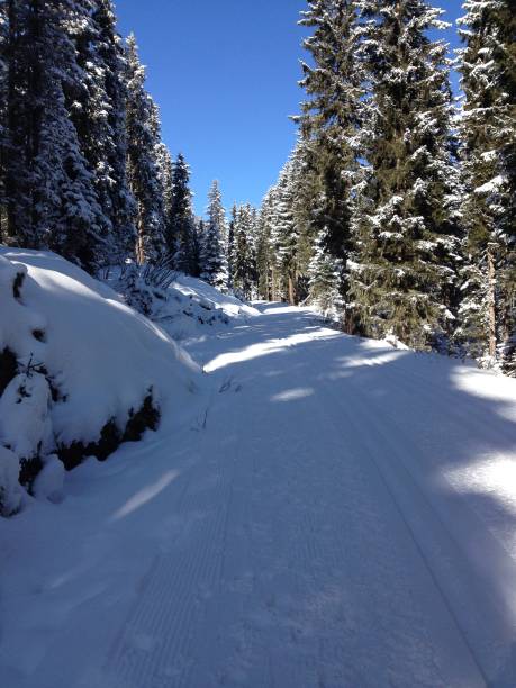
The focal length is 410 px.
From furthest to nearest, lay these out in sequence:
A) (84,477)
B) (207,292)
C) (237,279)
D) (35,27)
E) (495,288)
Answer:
1. (237,279)
2. (207,292)
3. (495,288)
4. (35,27)
5. (84,477)

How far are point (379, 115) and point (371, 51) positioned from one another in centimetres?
239

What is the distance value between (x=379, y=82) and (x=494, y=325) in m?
9.15

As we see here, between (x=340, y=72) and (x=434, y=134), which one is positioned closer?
(x=434, y=134)

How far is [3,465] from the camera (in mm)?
2842

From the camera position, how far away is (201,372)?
7883 mm

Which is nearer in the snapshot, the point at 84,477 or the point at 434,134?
the point at 84,477

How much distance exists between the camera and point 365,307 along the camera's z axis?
13.6 m

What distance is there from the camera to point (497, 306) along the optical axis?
609 inches

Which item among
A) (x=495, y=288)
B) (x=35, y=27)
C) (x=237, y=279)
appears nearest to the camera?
(x=35, y=27)

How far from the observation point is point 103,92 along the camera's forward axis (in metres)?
16.9

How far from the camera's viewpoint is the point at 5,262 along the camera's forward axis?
419cm

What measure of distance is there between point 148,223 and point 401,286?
20.5 m

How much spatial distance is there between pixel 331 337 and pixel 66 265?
28.7ft

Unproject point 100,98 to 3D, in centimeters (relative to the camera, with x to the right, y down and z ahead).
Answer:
(-654, -1021, 1688)

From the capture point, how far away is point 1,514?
281 cm

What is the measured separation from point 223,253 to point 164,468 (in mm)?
39326

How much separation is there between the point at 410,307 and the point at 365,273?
1.80 metres

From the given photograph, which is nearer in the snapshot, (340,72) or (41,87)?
(41,87)

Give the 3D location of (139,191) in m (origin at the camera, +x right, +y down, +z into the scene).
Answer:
(-8.04, -10.38, 27.66)

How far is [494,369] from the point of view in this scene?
1002 cm

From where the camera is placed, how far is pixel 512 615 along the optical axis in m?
2.07

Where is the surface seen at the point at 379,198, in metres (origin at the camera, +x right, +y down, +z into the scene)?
(4.08, -4.89, 13.63)
